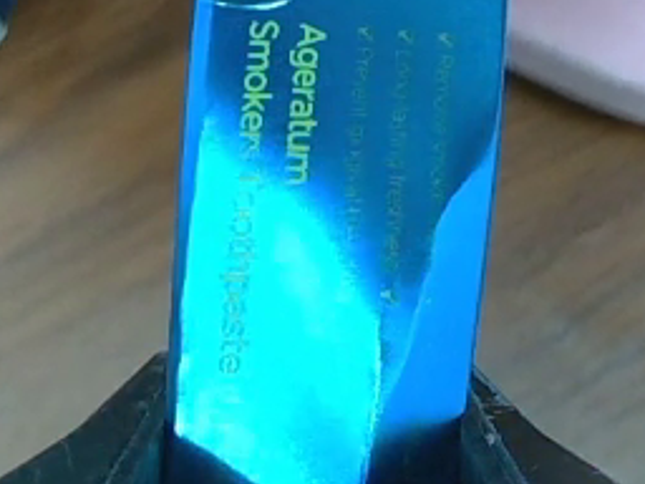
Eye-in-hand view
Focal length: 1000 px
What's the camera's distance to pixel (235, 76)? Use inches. Depth: 4.7 in.
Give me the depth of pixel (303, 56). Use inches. I'd say 4.7 in.
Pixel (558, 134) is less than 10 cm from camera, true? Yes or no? No
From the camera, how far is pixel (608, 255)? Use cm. Estimated at 22.8 cm.
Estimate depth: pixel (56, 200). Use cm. About 22.5 cm from the camera.
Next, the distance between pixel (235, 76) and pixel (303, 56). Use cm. About 0.9 cm, straight-line.
